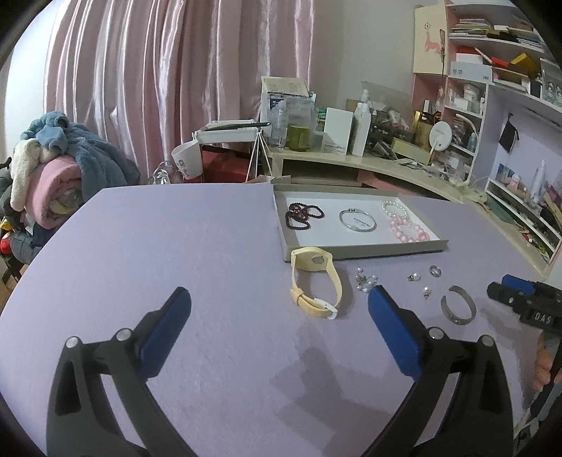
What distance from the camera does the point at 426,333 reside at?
6.4 centimetres

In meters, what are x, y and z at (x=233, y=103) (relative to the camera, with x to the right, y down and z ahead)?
(-0.221, -0.595, 0.883)

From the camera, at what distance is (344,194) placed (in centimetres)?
43.6

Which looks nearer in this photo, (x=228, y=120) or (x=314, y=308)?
(x=314, y=308)

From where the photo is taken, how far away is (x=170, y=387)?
129 millimetres

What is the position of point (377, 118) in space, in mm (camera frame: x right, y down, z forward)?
(503, -579, 935)

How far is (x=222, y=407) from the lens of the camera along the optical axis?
0.124 meters

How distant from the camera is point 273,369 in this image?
0.159 meters

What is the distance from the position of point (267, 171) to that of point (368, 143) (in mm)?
589

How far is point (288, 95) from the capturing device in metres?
0.767

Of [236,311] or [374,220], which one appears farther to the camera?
[374,220]

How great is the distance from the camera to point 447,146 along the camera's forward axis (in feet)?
2.559

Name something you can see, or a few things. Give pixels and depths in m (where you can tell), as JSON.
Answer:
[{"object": "open silver cuff", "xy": [458, 309]}, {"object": "silver bangle", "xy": [357, 221]}, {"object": "yellow strap", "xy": [314, 281], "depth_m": 0.250}, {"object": "dark bead bracelet", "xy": [302, 214]}, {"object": "shallow grey tray", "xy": [362, 250], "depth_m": 0.274}]

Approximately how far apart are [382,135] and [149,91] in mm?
1200

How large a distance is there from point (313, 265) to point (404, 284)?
0.428ft

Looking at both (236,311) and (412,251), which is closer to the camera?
(236,311)

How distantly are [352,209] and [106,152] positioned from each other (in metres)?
1.109

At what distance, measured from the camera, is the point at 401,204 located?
0.436 m
